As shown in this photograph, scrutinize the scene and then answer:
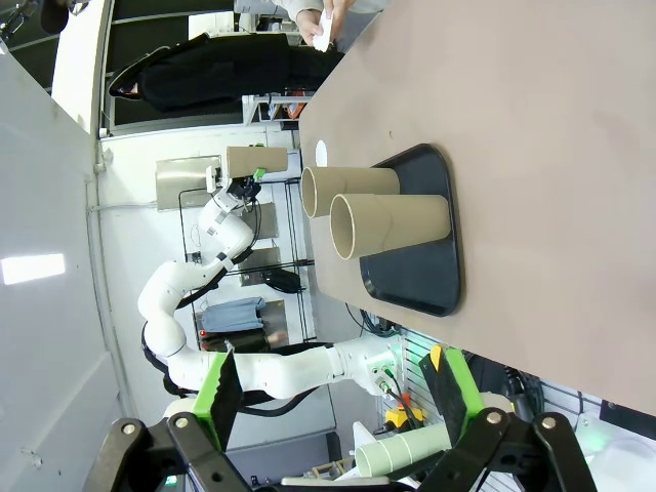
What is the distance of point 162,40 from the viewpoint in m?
3.99

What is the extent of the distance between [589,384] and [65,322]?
3617 mm

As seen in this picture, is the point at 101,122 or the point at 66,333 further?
the point at 101,122

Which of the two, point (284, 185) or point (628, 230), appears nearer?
point (628, 230)

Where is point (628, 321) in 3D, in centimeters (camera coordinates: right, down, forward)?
(27.3, 5.7, 26.0)

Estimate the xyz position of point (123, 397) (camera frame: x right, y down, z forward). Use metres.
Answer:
(-2.430, 1.617, 3.682)

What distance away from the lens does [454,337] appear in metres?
0.54

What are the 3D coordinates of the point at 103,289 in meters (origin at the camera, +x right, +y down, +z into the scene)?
(-2.552, 0.342, 3.620)

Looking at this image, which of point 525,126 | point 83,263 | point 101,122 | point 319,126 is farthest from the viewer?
point 101,122

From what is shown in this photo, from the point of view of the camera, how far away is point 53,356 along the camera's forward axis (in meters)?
2.39

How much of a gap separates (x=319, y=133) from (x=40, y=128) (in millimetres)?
2903

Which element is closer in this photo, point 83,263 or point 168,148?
point 83,263

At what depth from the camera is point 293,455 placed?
4.73 m

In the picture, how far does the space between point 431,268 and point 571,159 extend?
0.30m

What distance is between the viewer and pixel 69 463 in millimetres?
2135

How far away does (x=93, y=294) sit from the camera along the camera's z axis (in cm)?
347.6

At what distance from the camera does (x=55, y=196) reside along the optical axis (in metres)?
2.73

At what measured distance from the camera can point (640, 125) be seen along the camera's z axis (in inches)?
8.75

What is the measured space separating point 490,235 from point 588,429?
345mm

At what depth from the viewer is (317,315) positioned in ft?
14.70

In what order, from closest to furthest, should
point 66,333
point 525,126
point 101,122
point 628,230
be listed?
point 628,230 < point 525,126 < point 66,333 < point 101,122

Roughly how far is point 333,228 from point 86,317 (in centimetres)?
370.7

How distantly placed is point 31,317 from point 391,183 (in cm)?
286.8
